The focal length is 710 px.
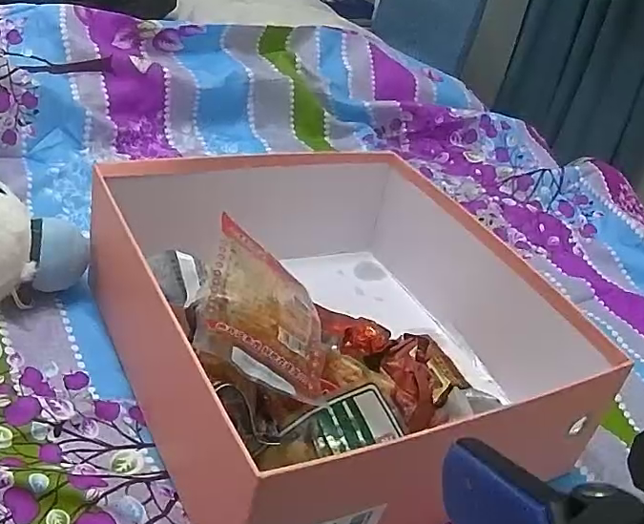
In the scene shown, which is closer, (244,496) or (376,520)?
(244,496)

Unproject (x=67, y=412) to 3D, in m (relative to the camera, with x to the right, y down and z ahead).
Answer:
(-0.177, 0.106, 0.470)

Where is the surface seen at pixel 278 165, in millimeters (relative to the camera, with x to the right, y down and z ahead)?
(-40, -89, 659)

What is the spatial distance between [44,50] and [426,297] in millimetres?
537

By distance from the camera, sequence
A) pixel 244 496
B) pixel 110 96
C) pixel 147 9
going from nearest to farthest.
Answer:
pixel 244 496, pixel 110 96, pixel 147 9

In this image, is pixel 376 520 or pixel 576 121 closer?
pixel 376 520

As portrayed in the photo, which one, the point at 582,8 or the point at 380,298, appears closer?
the point at 380,298

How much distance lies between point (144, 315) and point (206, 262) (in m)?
0.211

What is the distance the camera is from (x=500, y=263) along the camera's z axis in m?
0.603

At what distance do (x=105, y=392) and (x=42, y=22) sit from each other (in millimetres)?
520

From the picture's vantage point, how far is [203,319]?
0.475m

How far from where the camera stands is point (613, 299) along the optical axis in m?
0.804

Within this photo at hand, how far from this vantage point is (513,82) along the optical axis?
8.687 feet

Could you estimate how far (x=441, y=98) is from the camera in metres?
1.110

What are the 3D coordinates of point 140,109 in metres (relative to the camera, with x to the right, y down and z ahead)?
(-0.221, -0.191, 0.852)

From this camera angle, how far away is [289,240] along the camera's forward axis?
712 mm

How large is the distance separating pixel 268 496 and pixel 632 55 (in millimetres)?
2353

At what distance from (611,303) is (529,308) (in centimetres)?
27.9

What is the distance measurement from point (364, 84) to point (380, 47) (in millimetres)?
121

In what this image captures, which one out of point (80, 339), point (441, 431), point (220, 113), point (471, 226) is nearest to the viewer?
point (441, 431)

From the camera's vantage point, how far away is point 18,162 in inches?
29.30

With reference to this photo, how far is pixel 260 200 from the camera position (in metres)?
0.669

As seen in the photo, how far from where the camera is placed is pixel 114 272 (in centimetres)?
52.7
